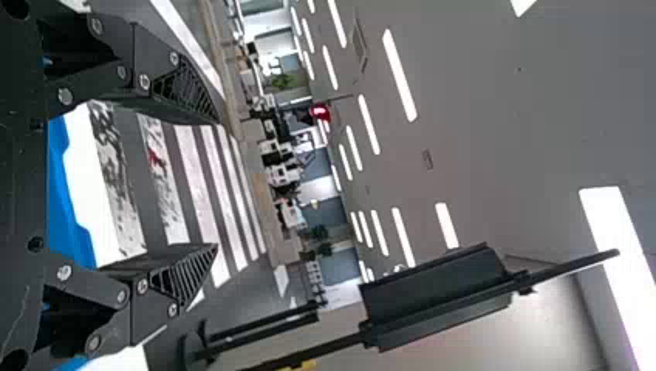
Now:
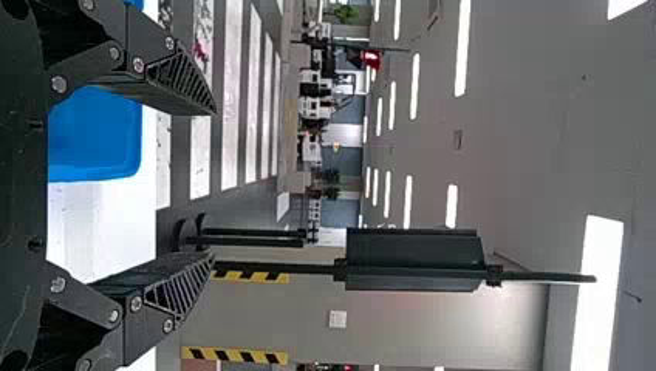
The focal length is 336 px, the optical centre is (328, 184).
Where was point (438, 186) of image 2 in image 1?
[426, 208]
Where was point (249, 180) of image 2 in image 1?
[241, 266]
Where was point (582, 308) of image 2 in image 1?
[615, 286]
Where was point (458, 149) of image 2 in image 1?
[431, 167]
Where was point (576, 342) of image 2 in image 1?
[628, 321]
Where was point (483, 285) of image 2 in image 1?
[516, 296]
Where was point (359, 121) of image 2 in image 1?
[328, 172]
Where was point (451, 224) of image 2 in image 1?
[453, 243]
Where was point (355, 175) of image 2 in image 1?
[341, 224]
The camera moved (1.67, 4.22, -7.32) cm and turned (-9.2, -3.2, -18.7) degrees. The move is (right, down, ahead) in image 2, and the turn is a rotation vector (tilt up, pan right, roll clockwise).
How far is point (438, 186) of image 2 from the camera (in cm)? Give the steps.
In image 1: (426, 208)
Lens distortion: small
With the camera's turn undone = (426, 208) rotated by (9.2, 3.2, 18.7) degrees = (441, 188)
Disparity in x = 441 - 438 = 3 px, too small to triangulate
Depth ≈ 494.2 cm
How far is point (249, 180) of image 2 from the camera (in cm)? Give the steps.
In image 1: (241, 266)
Lens distortion: small
With the camera's turn undone = (241, 266) rotated by (9.2, 3.2, 18.7) degrees = (250, 183)
Disparity in y = 183 - 180 = 3 px, too small to triangulate
Depth ≈ 435.3 cm
